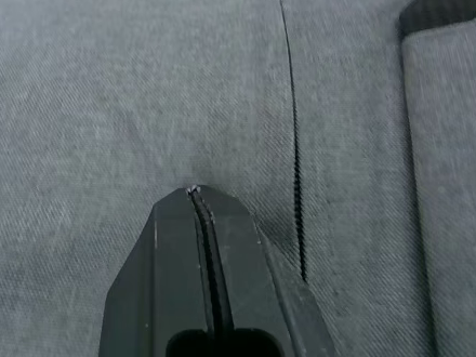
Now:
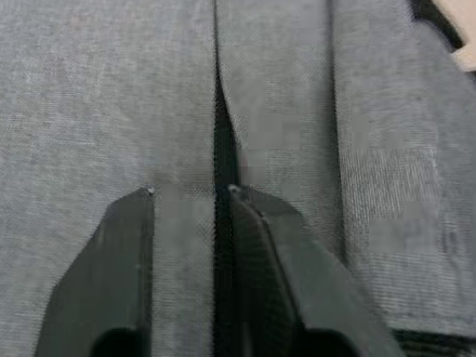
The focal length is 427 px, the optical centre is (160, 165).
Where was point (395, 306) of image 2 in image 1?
out of view
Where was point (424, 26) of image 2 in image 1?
out of view
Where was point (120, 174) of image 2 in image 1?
hidden
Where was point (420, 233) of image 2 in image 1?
out of view
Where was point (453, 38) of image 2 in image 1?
out of view
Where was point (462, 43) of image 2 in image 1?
out of view
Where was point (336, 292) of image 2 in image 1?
on the gripper
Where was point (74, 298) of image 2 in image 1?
on the gripper
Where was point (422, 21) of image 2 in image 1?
out of view
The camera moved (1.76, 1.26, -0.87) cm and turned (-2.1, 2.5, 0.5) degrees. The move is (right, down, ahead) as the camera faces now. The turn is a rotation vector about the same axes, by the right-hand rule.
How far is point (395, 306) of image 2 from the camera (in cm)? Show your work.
Same point in image 1: out of view, so can't triangulate
Depth ≈ 7.5 cm
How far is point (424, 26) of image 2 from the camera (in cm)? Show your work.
Same point in image 1: out of view, so can't triangulate
Depth ≈ 13.0 cm
